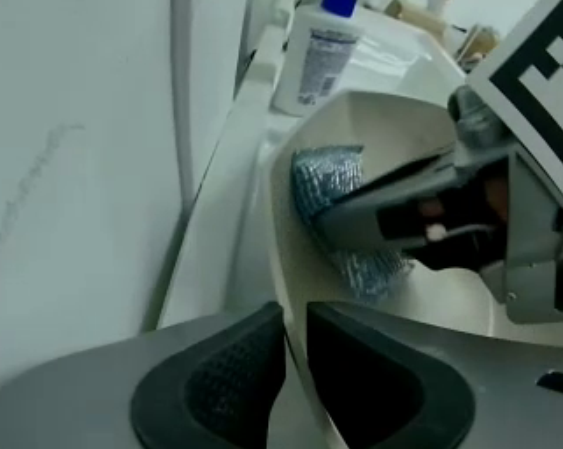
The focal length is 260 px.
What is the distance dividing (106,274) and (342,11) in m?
0.255

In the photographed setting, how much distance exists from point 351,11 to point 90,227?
0.843 ft

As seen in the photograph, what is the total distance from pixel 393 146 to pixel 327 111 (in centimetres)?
10.4

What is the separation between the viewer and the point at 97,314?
0.076m

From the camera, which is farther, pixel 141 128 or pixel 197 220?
pixel 197 220

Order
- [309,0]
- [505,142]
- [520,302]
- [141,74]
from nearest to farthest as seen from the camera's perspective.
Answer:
[141,74] < [505,142] < [520,302] < [309,0]

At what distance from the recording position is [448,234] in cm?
12.3

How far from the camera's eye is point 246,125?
0.197 m

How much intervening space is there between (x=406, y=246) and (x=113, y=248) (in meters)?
0.135

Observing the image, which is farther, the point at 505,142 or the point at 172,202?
the point at 172,202

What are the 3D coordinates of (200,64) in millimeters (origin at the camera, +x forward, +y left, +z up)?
(95, 34, 66)

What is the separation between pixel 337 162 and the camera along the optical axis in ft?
0.600

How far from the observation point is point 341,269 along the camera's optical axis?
0.584 ft

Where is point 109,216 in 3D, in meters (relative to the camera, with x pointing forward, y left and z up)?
(0.072, 0.051, 0.001)

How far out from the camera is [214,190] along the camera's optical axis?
161 millimetres

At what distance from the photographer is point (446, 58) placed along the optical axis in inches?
23.14

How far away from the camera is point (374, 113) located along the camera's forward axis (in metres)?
0.226

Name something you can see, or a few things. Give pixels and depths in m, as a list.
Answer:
- scrubber (328, 188): 0.176 m
